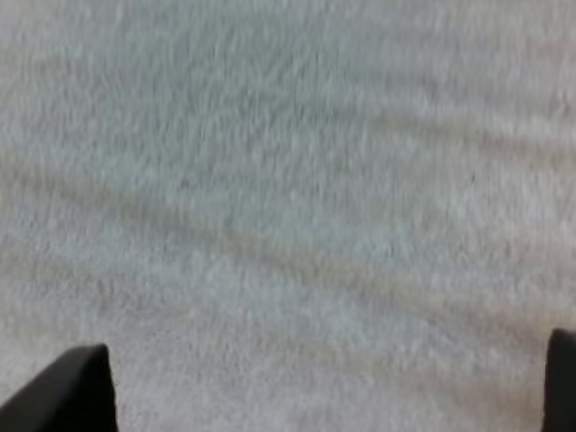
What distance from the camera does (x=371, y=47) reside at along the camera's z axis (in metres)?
0.37

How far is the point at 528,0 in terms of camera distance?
33.9 cm

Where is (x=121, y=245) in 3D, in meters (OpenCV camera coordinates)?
(-0.084, 0.015, 0.409)

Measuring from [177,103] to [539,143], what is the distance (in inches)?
6.95

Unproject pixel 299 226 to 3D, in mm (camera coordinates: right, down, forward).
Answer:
(5, 5, 371)

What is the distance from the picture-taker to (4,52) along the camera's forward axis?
1.508 ft

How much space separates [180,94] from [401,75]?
11.4 centimetres

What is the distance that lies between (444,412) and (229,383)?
99 mm

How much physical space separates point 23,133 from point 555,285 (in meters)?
0.29

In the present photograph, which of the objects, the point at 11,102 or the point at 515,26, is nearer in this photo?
the point at 515,26

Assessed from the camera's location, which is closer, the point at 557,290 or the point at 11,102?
the point at 557,290

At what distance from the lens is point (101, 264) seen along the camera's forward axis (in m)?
0.41

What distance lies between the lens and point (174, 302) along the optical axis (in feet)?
1.29

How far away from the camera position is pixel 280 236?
37.4 centimetres

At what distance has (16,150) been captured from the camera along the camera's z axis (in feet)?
1.46

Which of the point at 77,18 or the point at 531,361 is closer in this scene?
the point at 531,361

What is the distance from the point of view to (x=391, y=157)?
0.36 metres

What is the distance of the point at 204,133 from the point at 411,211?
0.371ft

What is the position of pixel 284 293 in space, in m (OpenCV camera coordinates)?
(-0.002, 0.035, 0.369)

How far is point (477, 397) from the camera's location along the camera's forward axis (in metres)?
0.33

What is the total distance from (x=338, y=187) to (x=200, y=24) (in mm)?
115
